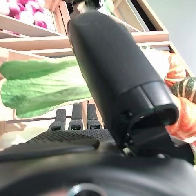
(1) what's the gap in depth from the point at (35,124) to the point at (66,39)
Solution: 7.6 cm.
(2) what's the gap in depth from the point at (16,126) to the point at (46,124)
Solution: 6.6 cm.
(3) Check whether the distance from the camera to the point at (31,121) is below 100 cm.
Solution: Yes.
